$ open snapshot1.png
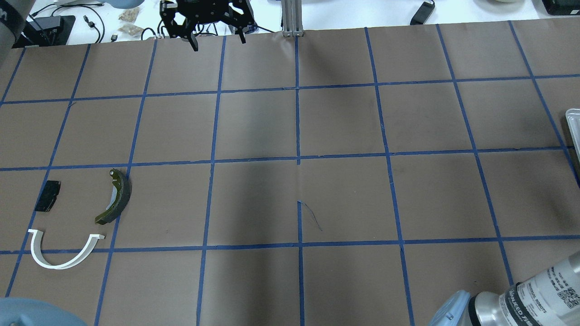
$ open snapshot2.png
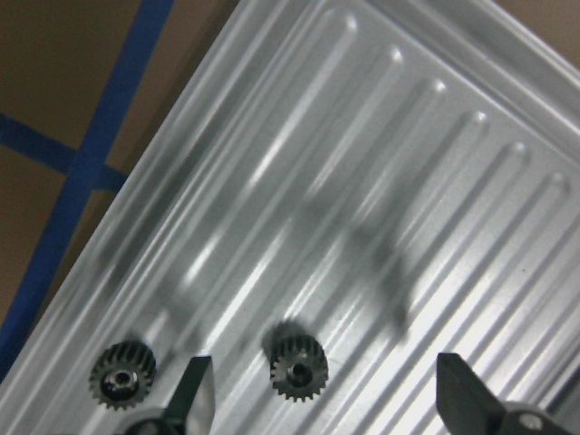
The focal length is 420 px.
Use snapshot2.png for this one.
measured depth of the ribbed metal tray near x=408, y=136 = 15.3 centimeters
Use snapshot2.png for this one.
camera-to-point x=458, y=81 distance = 15.1 centimeters
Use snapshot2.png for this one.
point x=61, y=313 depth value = 15.5 centimeters
